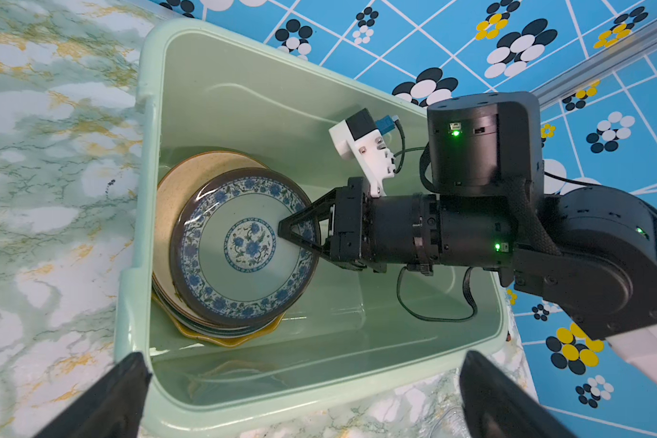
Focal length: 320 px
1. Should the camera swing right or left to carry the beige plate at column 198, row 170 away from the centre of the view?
Right.
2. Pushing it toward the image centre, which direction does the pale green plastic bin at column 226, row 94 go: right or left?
Right.
